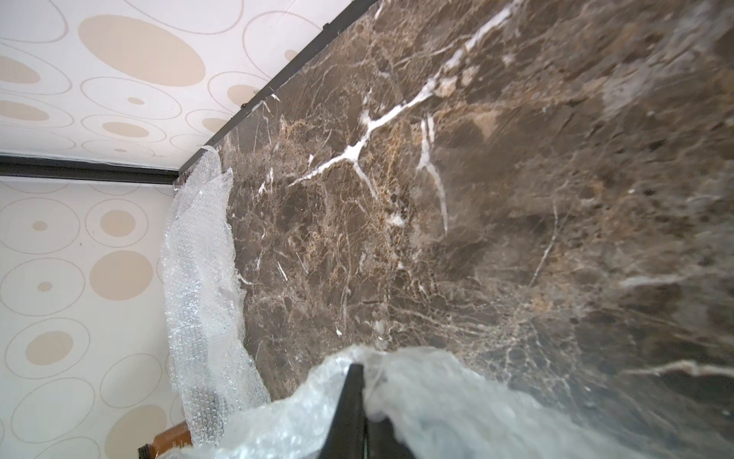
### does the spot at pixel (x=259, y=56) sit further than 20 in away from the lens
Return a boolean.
false

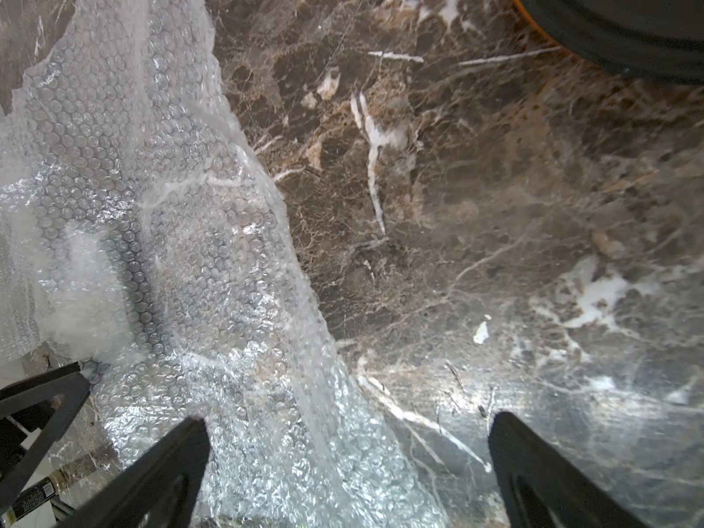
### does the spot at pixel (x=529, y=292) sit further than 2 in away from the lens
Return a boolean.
true

